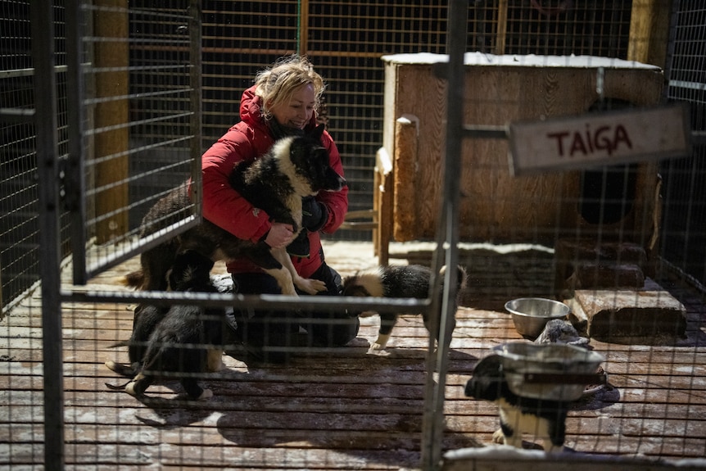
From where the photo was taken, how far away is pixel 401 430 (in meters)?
3.84

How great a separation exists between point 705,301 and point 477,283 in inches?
72.7

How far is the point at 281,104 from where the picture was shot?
4.64 metres

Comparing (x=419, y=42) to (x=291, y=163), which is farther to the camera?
(x=419, y=42)

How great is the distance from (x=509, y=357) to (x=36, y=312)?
12.4 feet

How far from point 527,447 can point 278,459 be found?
1205 millimetres

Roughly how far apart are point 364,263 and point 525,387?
13.8ft

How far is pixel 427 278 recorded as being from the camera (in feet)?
16.1

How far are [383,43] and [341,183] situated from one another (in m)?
3.26

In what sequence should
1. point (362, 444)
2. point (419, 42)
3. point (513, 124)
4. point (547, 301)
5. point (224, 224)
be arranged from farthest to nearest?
point (419, 42)
point (547, 301)
point (224, 224)
point (362, 444)
point (513, 124)

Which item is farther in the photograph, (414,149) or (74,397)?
(414,149)

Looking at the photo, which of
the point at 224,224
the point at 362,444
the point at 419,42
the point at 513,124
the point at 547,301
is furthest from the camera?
the point at 419,42

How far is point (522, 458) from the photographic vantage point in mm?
2877

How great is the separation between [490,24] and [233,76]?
2.92m

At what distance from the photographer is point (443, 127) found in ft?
19.5

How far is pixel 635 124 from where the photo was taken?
2.64 metres

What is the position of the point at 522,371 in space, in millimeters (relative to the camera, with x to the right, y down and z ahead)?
(694, 555, 3066)

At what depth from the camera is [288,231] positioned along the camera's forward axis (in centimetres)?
457

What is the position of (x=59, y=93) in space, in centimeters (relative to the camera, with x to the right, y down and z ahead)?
(-255, -123, 652)

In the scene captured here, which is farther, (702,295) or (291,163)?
(702,295)

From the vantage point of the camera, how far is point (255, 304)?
110 inches

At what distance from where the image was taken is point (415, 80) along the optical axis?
601 cm

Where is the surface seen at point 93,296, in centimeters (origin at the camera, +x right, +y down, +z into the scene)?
(-98, 23, 284)
